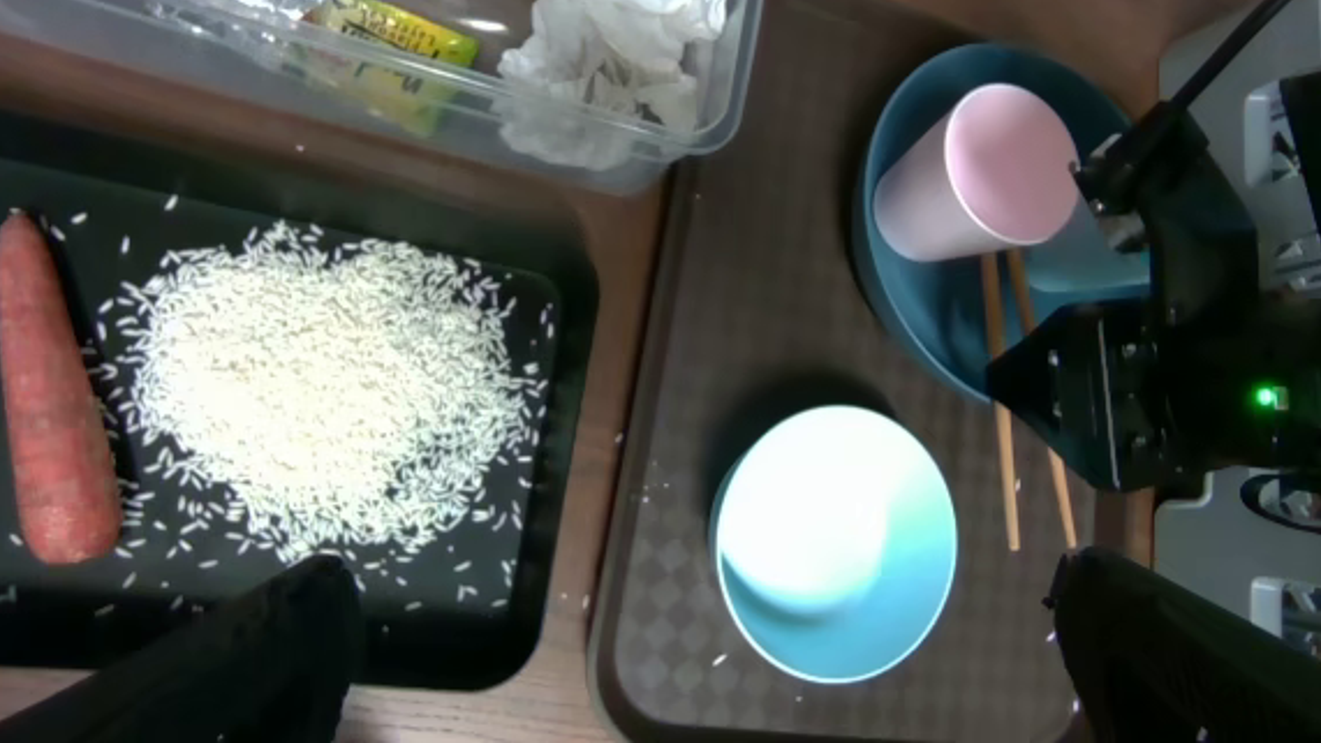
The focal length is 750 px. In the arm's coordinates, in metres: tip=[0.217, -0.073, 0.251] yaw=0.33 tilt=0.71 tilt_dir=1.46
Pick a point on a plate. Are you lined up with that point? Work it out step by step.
Plate: pixel (917, 292)
Going straight down, the gripper lands at: (502, 495)
Error right in the image ≈ 0.214 m
Error up in the image ≈ 0.106 m
Image right, in the arm's axes = (cos(yaw), sin(yaw)) = (cos(0.33), sin(0.33)) = (0.946, 0.324)
Image up, in the arm's axes = (-sin(yaw), cos(yaw)) = (-0.324, 0.946)
Move = error right × image right + error up × image up = 0.214 × (0.946, 0.324) + 0.106 × (-0.324, 0.946) = (0.168, 0.170) m
New position = tip + move = (0.217, -0.073) + (0.168, 0.170) = (0.385, 0.097) m
Length of the move = √(0.168² + 0.170²) = 0.239 m
Lined up (within 0.02 m)? 0.239 ≥ 0.02, so no
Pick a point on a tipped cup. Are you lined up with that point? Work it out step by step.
Tipped cup: pixel (975, 167)
Going straight down, the gripper lands at: (502, 495)
Error right in the image ≈ 0.191 m
Error up in the image ≈ 0.147 m
Image right, in the arm's axes = (cos(yaw), sin(yaw)) = (cos(0.33), sin(0.33)) = (0.946, 0.324)
Image up, in the arm's axes = (-sin(yaw), cos(yaw)) = (-0.324, 0.946)
Move = error right × image right + error up × image up = 0.191 × (0.946, 0.324) + 0.147 × (-0.324, 0.946) = (0.133, 0.201) m
New position = tip + move = (0.217, -0.073) + (0.133, 0.201) = (0.350, 0.128) m
Length of the move = √(0.133² + 0.201²) = 0.241 m
Lined up (within 0.02 m)? 0.241 ≥ 0.02, so no
